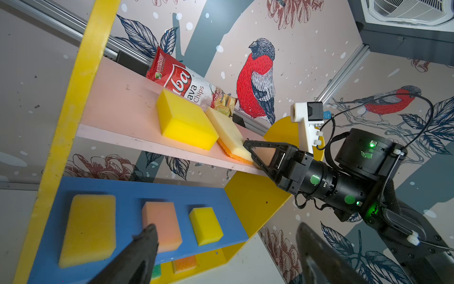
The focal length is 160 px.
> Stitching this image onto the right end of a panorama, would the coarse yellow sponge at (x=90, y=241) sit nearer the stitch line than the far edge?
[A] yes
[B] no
A
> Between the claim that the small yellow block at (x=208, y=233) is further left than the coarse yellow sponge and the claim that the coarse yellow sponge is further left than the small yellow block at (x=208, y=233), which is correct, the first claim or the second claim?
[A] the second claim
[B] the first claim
A
